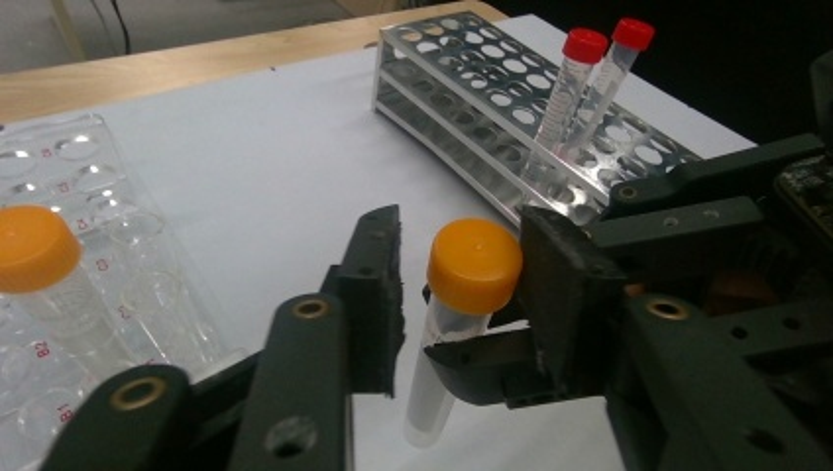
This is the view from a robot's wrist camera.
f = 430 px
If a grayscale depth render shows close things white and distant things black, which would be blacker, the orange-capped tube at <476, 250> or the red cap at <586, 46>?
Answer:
the red cap
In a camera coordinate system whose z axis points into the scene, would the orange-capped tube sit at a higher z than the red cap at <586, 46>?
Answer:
no
